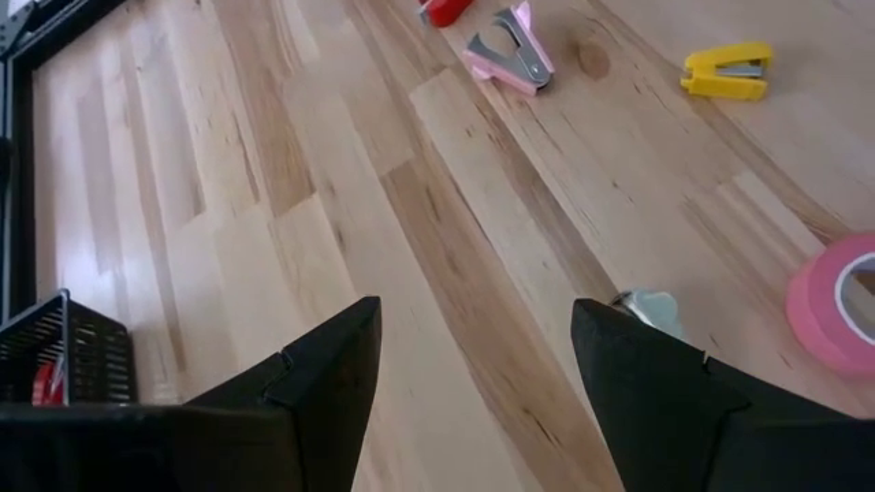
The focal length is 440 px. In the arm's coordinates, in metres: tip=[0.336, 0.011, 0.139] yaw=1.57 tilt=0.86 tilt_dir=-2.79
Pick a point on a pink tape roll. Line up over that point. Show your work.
Pink tape roll: at (830, 335)
Where the gripper would land: (562, 392)
Offset right in the image ≈ 0.108 m
Offset up in the image ≈ 0.013 m
Image right, in the arm's axes = (cos(yaw), sin(yaw)) = (cos(1.57), sin(1.57)) = (0.001, 1.000)
Image up, in the arm's axes = (-sin(yaw), cos(yaw)) = (-1.000, 0.001)
Move = offset right × image right + offset up × image up = 0.108 × (0.001, 1.000) + 0.013 × (-1.000, 0.001) = (-0.013, 0.108) m
New position = tip + move = (0.336, 0.011) + (-0.013, 0.108) = (0.323, 0.119) m
Length of the move = √((-0.013)² + 0.108²) = 0.109 m
Lined up before the move (within 0.02 m)? 0.109 ≥ 0.02, so no
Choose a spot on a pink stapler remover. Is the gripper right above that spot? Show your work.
Pink stapler remover: at (524, 70)
Where the gripper would land: (562, 392)
Offset right in the image ≈ 0.003 m
Offset up in the image ≈ 0.189 m
Image right, in the arm's axes = (cos(yaw), sin(yaw)) = (cos(1.57), sin(1.57)) = (0.001, 1.000)
Image up, in the arm's axes = (-sin(yaw), cos(yaw)) = (-1.000, 0.001)
Move = offset right × image right + offset up × image up = 0.003 × (0.001, 1.000) + 0.189 × (-1.000, 0.001) = (-0.189, 0.003) m
New position = tip + move = (0.336, 0.011) + (-0.189, 0.003) = (0.147, 0.014) m
Length of the move = √((-0.189)² + 0.003²) = 0.189 m
Lined up (within 0.02 m)? 0.189 ≥ 0.02, so no
